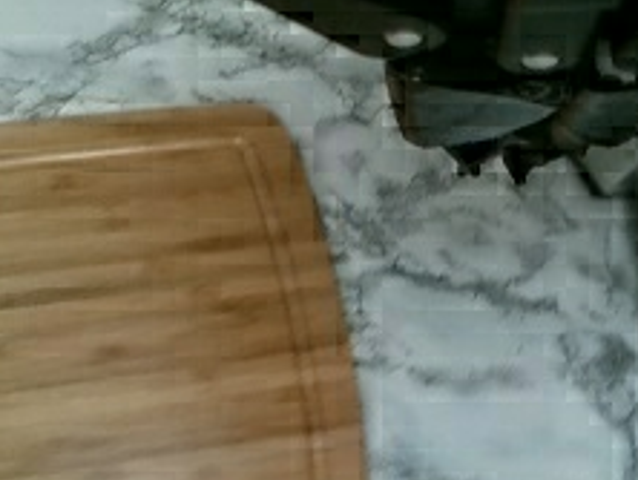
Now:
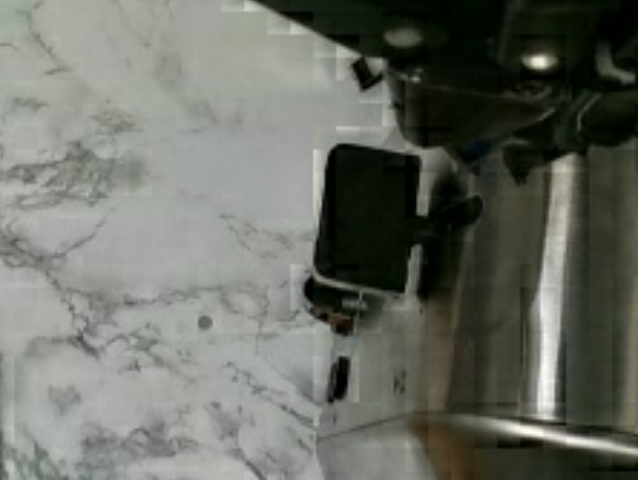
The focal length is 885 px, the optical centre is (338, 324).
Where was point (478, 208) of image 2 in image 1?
out of view
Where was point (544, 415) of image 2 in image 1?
out of view
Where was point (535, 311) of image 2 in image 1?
out of view
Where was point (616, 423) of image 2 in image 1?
out of view
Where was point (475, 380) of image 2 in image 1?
out of view
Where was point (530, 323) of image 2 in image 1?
out of view
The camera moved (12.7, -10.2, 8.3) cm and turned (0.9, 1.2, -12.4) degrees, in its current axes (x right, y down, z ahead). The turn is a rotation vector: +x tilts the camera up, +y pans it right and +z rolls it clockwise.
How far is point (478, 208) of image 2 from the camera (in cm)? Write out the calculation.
Match in image 1: out of view, so can't triangulate
Depth ~ 22.5 cm
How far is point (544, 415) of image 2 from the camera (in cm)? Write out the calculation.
Match in image 1: out of view, so can't triangulate
Depth ~ 20.8 cm
